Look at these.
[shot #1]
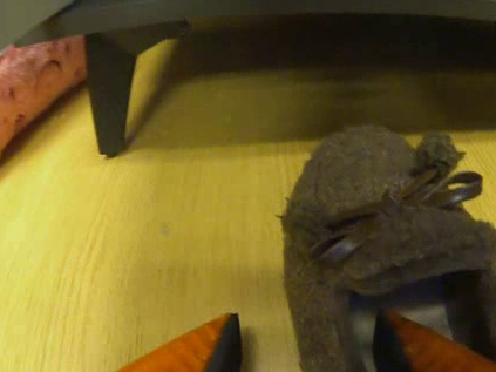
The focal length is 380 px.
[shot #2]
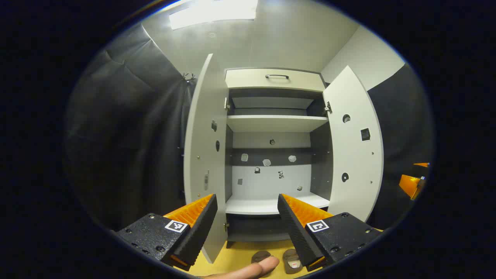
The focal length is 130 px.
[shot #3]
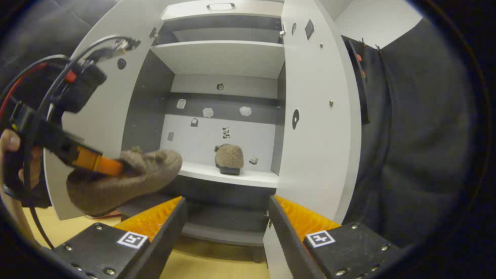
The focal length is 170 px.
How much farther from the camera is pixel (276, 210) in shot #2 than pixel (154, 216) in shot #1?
7.6 inches.
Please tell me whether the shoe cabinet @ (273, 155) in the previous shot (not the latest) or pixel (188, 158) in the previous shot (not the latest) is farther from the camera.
The shoe cabinet @ (273, 155) in the previous shot (not the latest).
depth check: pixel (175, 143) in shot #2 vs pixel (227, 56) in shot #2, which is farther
Pixel (227, 56) in shot #2.
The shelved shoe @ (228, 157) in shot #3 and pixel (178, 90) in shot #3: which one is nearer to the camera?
The shelved shoe @ (228, 157) in shot #3.
